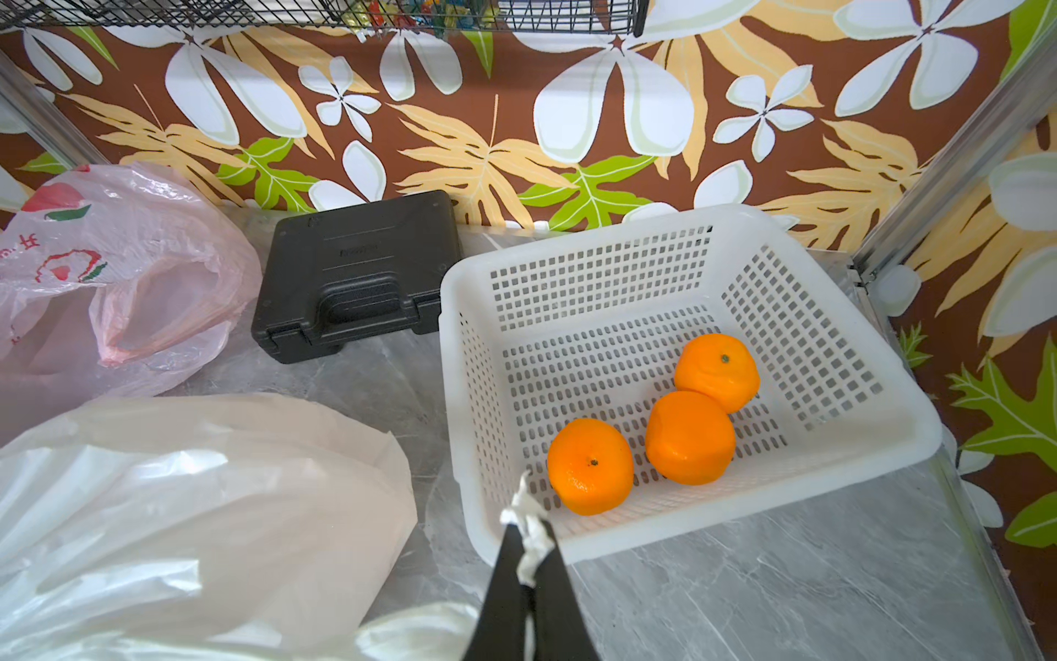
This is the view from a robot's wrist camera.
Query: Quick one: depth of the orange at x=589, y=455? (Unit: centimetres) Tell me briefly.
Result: It's 30.8 cm away.
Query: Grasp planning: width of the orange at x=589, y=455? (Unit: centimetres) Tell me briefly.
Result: About 7.1 cm.
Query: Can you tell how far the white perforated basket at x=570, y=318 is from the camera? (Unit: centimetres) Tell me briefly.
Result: That's 44.0 cm.
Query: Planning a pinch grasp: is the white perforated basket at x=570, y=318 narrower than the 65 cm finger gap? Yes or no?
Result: Yes
